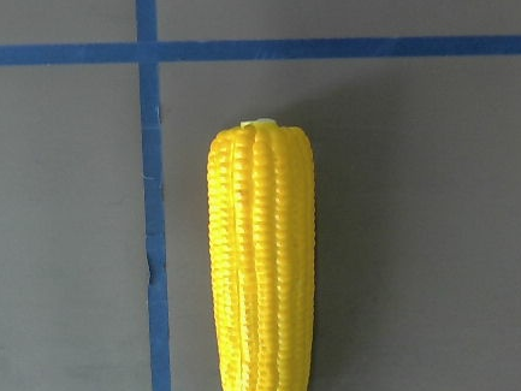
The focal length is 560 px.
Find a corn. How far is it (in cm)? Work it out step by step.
Position in the image: (262, 303)
Opposite edges: (213, 305), (314, 303)
Span in pixels = √((314 − 213)² + (305 − 303)²) = 101 px
Actual span ≈ 4.8 cm
Depth = focal length × actual span ÷ span in pixels = 560 × 4.8 ÷ 101 = 26.6 cm
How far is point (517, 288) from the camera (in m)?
0.301
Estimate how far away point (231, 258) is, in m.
0.256
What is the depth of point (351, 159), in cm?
28.8
